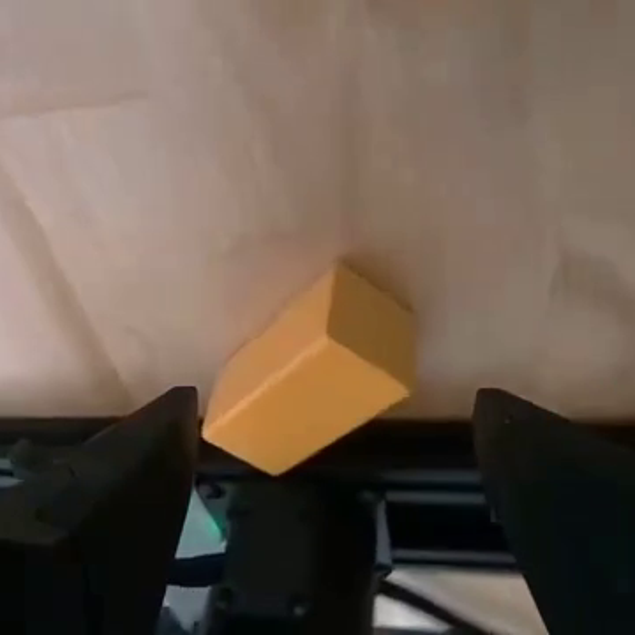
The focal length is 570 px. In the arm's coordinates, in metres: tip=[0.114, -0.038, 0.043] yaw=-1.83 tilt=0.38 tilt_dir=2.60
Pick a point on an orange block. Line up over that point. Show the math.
Orange block: pixel (309, 371)
Going straight down, the gripper lands at: (345, 263)
Error right in the picture ≈ -0.008 m
Error up in the picture ≈ -0.018 m
Picture right, in the arm's axes = (cos(yaw), sin(yaw)) = (cos(-1.83), sin(-1.83)) = (-0.256, -0.967)
Picture up, in the arm's axes = (-sin(yaw), cos(yaw)) = (0.967, -0.256)
Move = error right × picture right + error up × picture up = -0.008 × (-0.256, -0.967) + (-0.018) × (0.967, -0.256) = (-0.015, 0.012) m
Goal = tip + move = (0.114, -0.038) + (-0.015, 0.012) = (0.099, -0.026) m
Distance to move = √((-0.015)² + 0.012²) = 0.019 m
Already lined up (within 0.02 m)? 0.019 < 0.02, so yes
